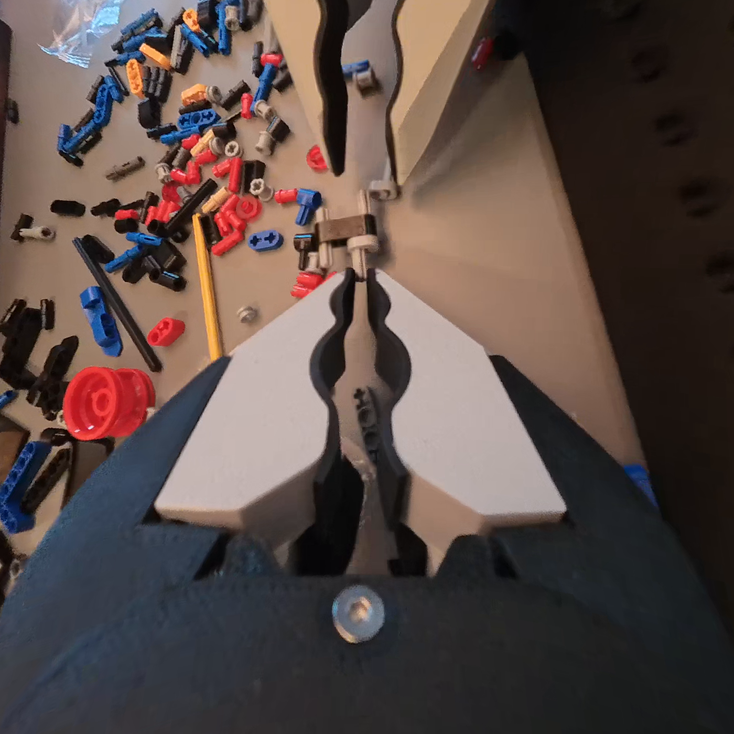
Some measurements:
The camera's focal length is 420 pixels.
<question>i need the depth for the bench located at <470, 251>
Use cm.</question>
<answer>14.8 cm</answer>
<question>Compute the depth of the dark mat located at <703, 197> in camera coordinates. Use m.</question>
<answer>0.108 m</answer>
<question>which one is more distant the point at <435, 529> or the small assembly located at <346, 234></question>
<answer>the small assembly located at <346, 234></answer>
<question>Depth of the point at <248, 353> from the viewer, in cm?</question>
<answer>9.6 cm</answer>
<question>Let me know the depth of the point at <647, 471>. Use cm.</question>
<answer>12.4 cm</answer>
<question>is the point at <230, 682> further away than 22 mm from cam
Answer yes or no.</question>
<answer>yes</answer>
